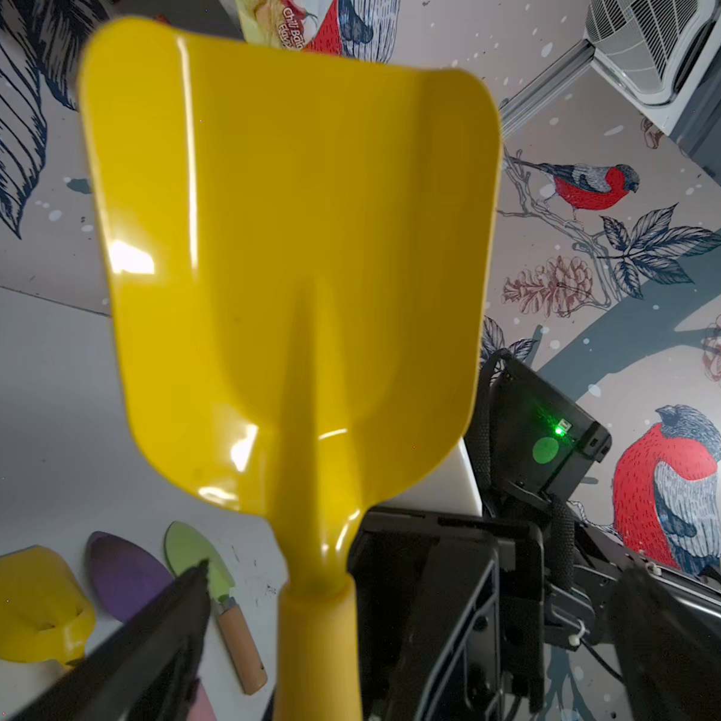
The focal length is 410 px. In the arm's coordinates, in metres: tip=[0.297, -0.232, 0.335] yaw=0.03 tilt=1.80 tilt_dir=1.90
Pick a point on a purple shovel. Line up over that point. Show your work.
Purple shovel: pixel (130, 577)
Where the gripper would land: below the picture
Error right in the picture ≈ -0.036 m
Error up in the picture ≈ 0.253 m
Picture right, in the arm's axes = (cos(yaw), sin(yaw)) = (cos(0.03), sin(0.03)) = (1.000, 0.030)
Picture up, in the arm's axes = (-sin(yaw), cos(yaw)) = (-0.030, 1.000)
Move = error right × picture right + error up × picture up = -0.036 × (1.000, 0.030) + 0.253 × (-0.030, 1.000) = (-0.044, 0.252) m
Target = tip + move = (0.297, -0.232) + (-0.044, 0.252) = (0.253, 0.020) m
Length of the move = √((-0.044)² + 0.252²) = 0.256 m
Already lined up (within 0.02 m)? 0.256 ≥ 0.02, so no
